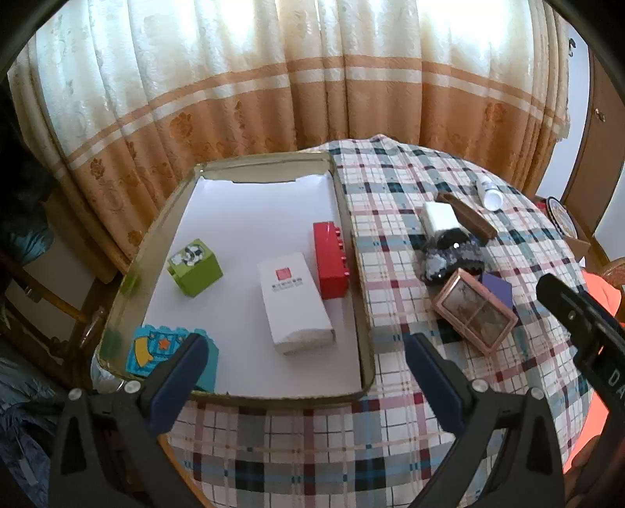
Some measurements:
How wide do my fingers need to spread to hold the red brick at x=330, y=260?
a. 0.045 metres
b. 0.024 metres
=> b
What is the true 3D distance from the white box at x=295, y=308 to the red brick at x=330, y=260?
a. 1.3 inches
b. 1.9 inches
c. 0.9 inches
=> b
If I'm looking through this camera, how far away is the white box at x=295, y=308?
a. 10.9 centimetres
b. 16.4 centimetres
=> b
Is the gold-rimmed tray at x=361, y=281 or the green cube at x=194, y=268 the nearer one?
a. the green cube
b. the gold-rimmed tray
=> b
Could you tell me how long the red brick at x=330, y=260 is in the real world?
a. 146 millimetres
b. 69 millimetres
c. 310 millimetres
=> b
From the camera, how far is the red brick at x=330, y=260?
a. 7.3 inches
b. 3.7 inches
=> a
